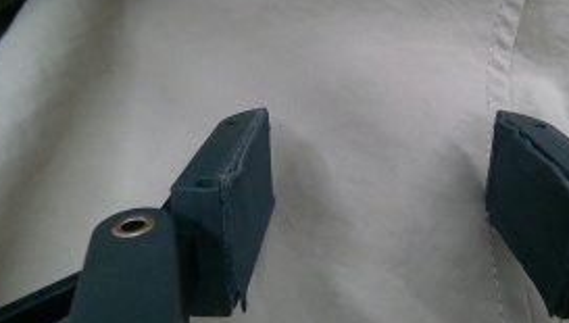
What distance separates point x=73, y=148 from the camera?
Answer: 0.147 m
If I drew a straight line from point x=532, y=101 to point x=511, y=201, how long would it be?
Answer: 0.042 m
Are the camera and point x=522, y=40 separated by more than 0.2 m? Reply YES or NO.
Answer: NO
